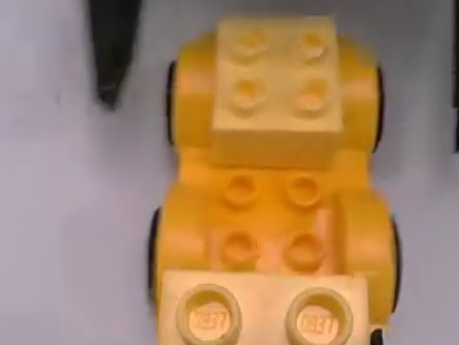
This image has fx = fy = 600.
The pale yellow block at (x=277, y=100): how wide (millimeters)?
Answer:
30 millimeters
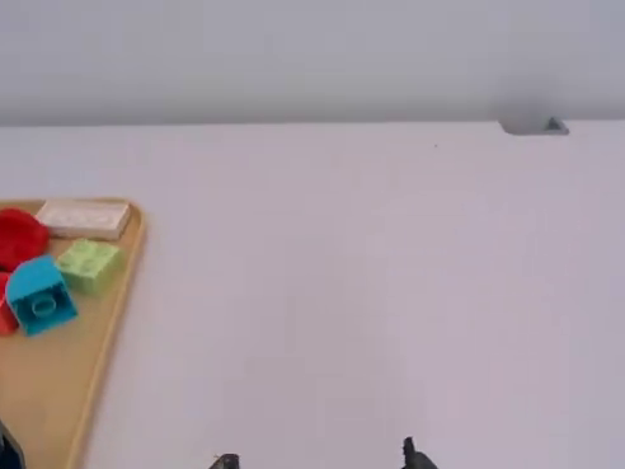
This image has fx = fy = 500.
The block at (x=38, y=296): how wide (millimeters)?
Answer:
33 millimeters
